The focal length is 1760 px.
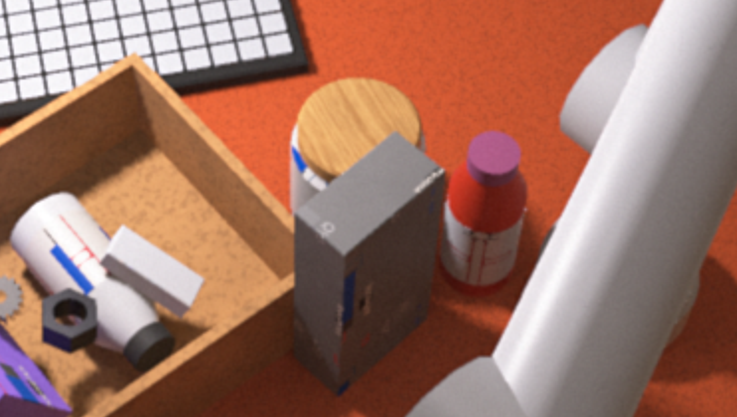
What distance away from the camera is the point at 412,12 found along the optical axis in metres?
1.245

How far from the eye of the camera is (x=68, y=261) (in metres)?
1.062

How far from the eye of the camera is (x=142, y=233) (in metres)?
1.133

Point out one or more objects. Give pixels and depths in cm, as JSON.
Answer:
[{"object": "box", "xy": [366, 261], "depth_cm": 96.8}, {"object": "block", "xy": [151, 271], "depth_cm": 105.0}]

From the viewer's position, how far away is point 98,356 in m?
1.083

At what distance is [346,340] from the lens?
1.024 metres

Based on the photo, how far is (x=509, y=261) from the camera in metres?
1.099

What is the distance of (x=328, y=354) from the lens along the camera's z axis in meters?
1.044

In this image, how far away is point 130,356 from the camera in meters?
1.050
